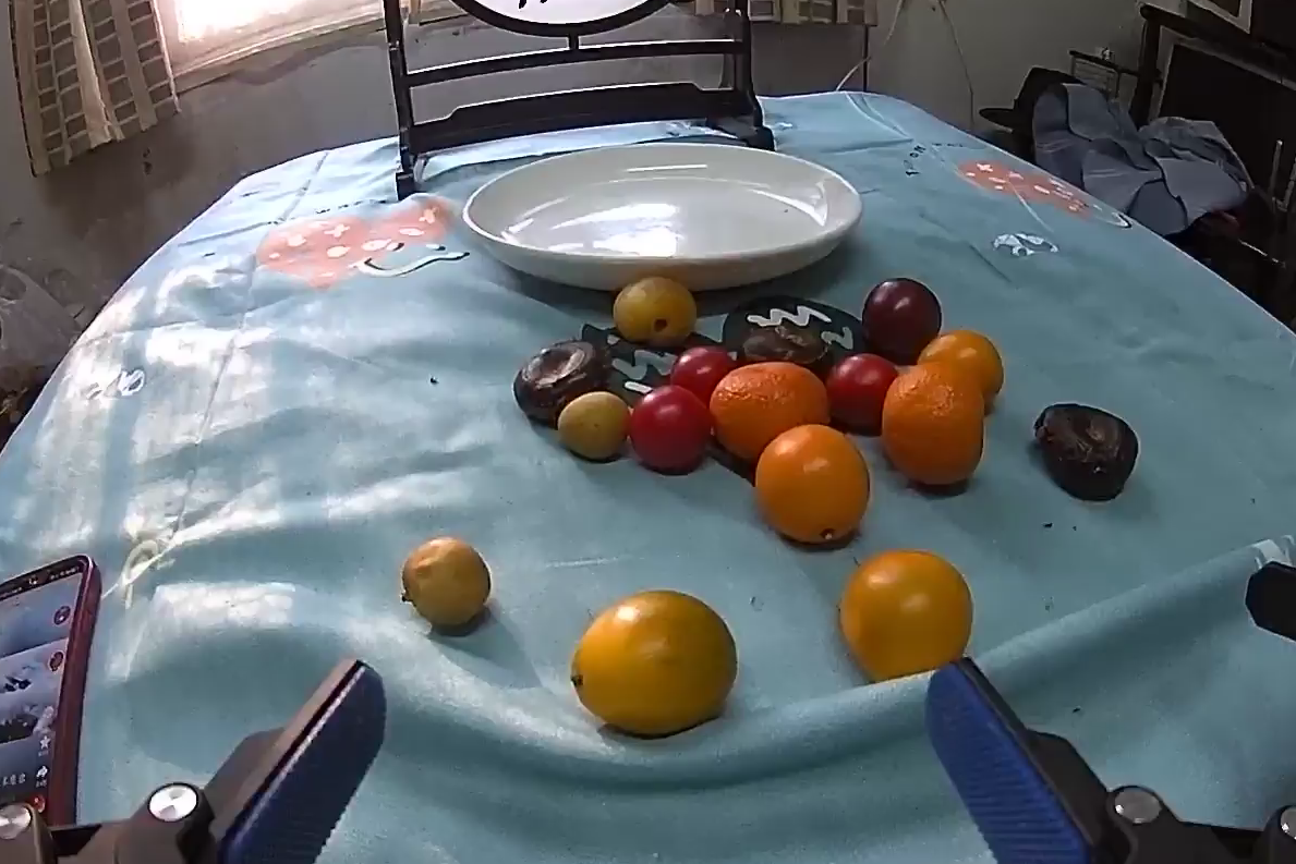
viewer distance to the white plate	44.0 cm
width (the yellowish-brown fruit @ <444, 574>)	2.8 cm
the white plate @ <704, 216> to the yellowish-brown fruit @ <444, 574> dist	33.8 cm
